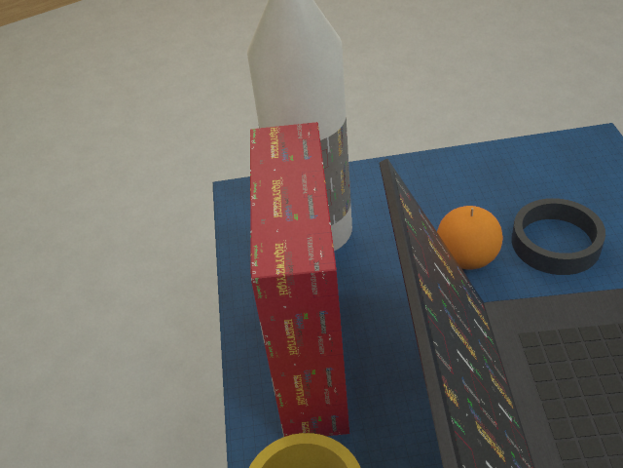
For the box at (297, 279) versus the spot at (237, 363), the deeper object is the spot at (237, 363).
Relative to the camera, the spot at (257, 406) sits at a depth of 0.655 m.
The camera sees the spot at (318, 397) at a depth of 0.583 m.
Between the spot at (342, 207) and the spot at (514, 134), the one lying at greater depth is the spot at (514, 134).
